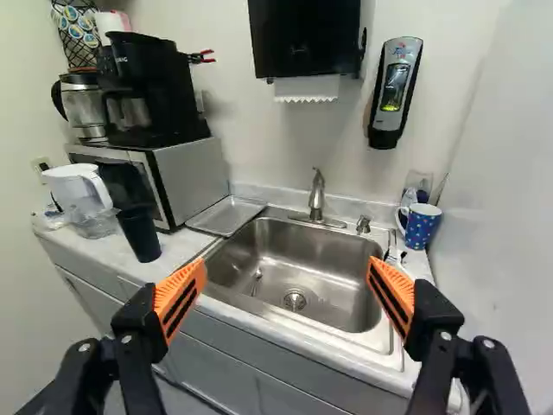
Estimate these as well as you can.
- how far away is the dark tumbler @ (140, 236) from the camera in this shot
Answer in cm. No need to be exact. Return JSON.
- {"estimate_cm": 60}
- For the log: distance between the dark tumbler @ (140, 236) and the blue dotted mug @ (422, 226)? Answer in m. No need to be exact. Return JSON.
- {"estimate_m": 0.86}
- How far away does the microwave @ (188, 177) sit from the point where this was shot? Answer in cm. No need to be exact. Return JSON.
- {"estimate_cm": 81}
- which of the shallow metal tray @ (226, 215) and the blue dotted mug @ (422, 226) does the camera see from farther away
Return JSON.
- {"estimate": "shallow metal tray"}
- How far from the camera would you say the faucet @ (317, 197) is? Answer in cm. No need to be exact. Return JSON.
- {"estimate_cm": 78}
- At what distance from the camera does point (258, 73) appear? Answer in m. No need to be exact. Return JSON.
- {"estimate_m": 0.59}
